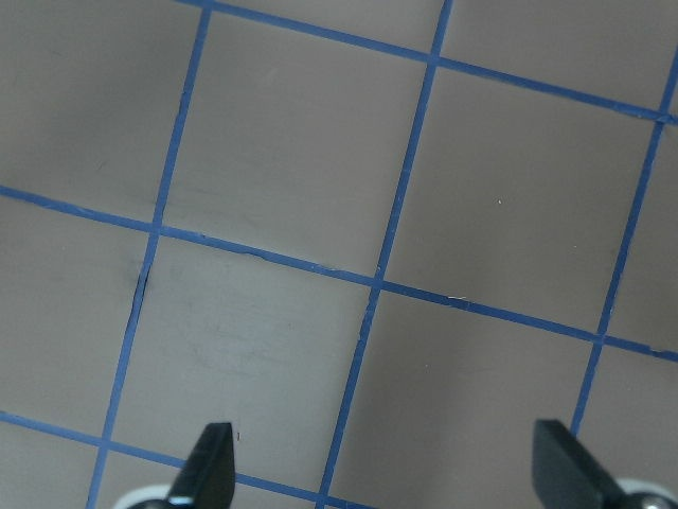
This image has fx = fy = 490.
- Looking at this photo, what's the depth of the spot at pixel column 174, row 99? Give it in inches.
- 20.1in.
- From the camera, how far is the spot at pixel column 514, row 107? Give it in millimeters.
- 507mm.
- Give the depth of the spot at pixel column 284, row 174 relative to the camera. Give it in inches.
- 20.2in.
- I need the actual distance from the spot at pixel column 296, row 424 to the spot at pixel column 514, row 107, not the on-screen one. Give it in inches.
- 15.9in.
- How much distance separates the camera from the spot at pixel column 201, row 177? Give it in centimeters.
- 51.3cm.
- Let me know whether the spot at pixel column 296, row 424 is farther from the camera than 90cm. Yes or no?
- No.
